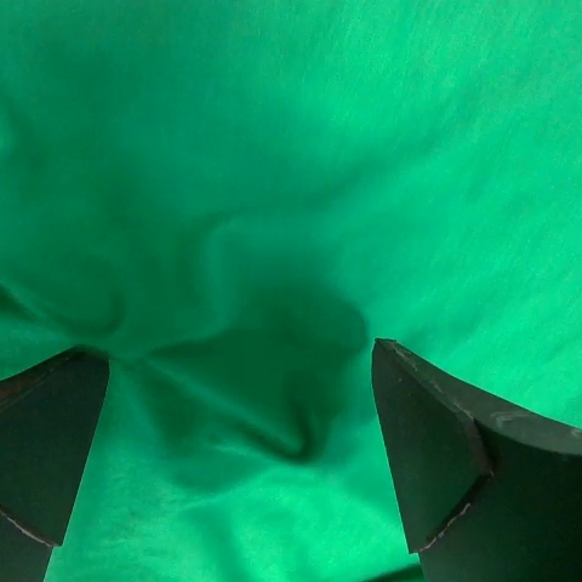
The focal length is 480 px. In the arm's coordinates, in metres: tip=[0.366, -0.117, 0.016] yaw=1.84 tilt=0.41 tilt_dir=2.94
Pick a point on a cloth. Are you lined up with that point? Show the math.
Cloth: at (216, 194)
Spot straight below the gripper: (236, 349)
Gap right in the image ≈ -0.004 m
Gap up in the image ≈ 0.050 m
Image right, in the arm's axes = (cos(yaw), sin(yaw)) = (cos(1.84), sin(1.84)) = (-0.266, 0.964)
Image up, in the arm's axes = (-sin(yaw), cos(yaw)) = (-0.964, -0.266)
Move = gap right × image right + gap up × image up = -0.004 × (-0.266, 0.964) + 0.050 × (-0.964, -0.266) = (-0.047, -0.017) m
New position = tip + move = (0.366, -0.117) + (-0.047, -0.017) = (0.319, -0.134) m
Distance to move = √((-0.047)² + (-0.017)²) = 0.050 m
Lined up (within 0.02 m)? 0.050 ≥ 0.02, so no
